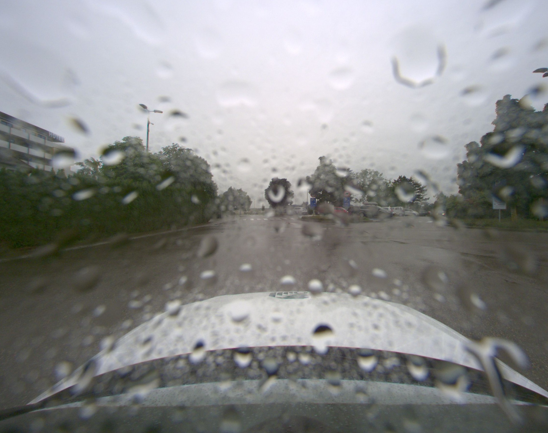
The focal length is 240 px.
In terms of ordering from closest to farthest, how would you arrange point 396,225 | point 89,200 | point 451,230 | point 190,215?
1. point 89,200
2. point 451,230
3. point 396,225
4. point 190,215

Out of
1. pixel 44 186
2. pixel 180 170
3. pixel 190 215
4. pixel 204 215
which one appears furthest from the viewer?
pixel 180 170

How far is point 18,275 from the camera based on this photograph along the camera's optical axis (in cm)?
867

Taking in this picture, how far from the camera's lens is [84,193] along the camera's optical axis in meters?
10.9

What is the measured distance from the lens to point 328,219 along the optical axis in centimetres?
2248

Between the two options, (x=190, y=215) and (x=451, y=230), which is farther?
(x=190, y=215)

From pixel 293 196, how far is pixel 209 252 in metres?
37.6

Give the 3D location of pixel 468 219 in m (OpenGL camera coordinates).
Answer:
(13.35, -0.22, -15.63)

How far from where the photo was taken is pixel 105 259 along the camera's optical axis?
11843mm

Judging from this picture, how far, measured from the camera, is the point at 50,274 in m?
9.65

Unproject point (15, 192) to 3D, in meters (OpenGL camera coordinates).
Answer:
(-8.81, 0.84, -8.50)

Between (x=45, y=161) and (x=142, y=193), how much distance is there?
64.5m

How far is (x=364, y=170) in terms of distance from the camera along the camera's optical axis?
72347 millimetres

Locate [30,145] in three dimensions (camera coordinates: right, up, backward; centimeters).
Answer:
(-5362, 1569, -5414)

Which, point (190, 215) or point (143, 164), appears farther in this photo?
point (190, 215)

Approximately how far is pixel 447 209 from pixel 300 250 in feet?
55.6

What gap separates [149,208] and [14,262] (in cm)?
668

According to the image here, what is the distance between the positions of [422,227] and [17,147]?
7134 cm

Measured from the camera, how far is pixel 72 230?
34.2ft

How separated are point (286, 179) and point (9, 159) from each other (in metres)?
38.8

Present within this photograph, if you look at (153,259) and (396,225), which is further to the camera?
(396,225)

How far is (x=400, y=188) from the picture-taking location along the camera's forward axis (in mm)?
61197

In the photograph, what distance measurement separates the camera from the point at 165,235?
54.2ft
